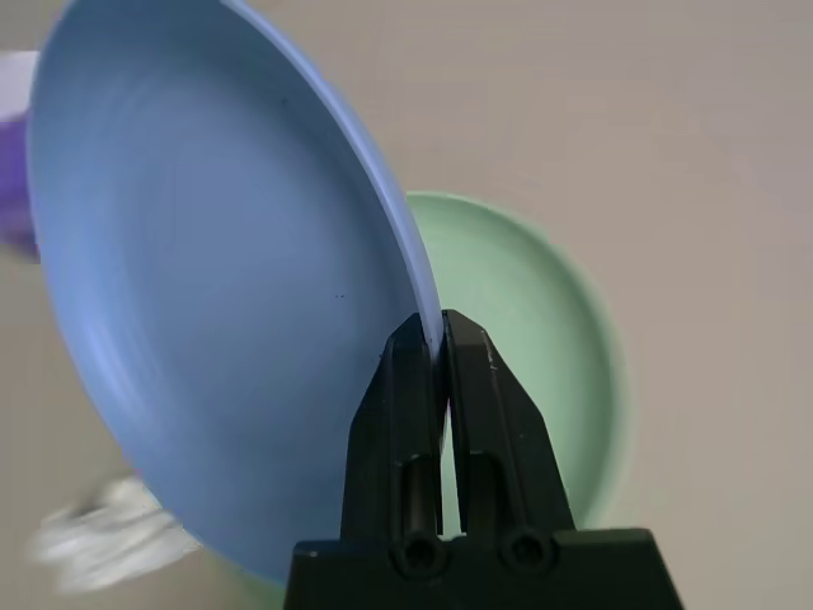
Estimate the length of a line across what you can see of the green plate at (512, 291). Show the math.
True size ≈ 14.7 cm
Edge pixels: (452, 195), (618, 462)
Apparent size = √((618 − 452)² + (462 − 195)²) = 314 px
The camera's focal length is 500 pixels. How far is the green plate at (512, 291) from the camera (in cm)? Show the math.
Distance from the camera = focal length × true size / apparent size = 500 × 14.7 / 314 = 23.4 cm
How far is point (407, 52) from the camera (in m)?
0.32
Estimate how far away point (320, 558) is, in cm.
6.3
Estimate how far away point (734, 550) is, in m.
0.19
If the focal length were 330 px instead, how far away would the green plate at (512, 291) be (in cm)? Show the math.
Distance from the camera = focal length × true size / apparent size = 330 × 14.7 / 314 = 15.4 cm
